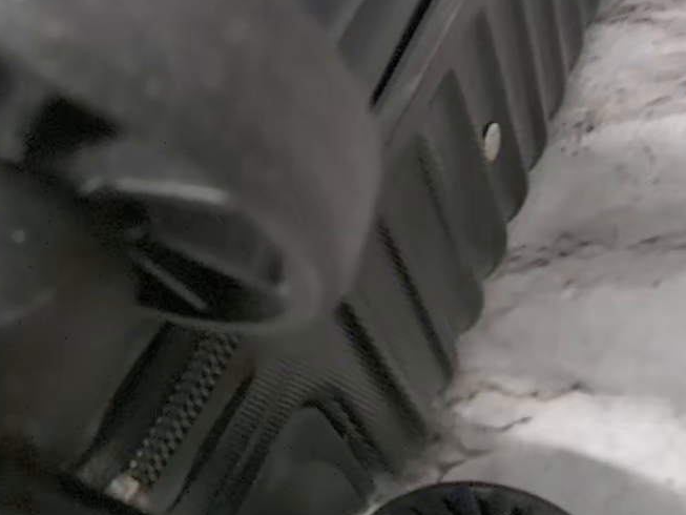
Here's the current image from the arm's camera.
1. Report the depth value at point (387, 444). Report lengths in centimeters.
18.9 cm.
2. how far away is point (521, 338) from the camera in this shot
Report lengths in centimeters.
23.0 cm.
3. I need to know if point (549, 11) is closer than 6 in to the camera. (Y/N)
N.
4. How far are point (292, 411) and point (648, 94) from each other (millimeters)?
176 mm.
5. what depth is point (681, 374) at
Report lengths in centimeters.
20.9 cm.
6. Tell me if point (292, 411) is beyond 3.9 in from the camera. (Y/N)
Y.
